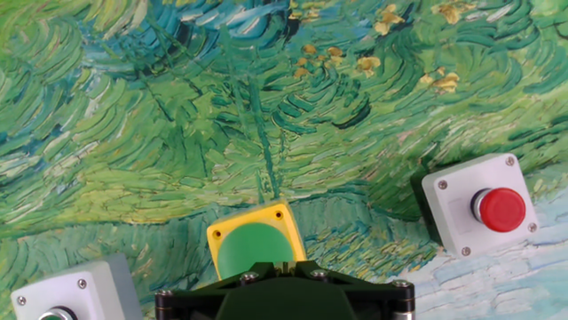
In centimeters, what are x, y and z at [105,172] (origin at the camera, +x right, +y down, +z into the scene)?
(-18.2, 0.7, 40.1)

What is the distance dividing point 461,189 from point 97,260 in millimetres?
332

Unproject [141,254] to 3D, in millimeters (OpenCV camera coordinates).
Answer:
(-146, 89, 403)

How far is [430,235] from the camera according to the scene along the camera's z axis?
1.303 feet

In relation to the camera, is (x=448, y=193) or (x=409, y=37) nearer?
(x=448, y=193)

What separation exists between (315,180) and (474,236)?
15.0 cm

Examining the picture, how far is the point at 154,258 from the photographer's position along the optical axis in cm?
40.3

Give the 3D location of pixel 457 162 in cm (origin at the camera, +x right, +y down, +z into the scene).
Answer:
(16.9, -0.4, 40.0)

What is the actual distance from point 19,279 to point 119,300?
12.3 centimetres

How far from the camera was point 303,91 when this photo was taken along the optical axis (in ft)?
1.307

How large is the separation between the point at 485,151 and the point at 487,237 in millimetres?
105

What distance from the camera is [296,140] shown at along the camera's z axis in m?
0.400

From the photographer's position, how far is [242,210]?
0.402 meters

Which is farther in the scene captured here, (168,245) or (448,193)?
(168,245)

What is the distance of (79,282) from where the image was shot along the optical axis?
1.088 feet

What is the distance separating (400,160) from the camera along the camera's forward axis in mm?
400

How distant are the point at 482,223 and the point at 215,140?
0.252 meters

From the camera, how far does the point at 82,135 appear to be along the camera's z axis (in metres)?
0.401

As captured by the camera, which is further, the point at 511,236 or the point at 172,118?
the point at 172,118

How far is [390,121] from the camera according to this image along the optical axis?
399mm

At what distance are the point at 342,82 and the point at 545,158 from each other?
0.707 feet
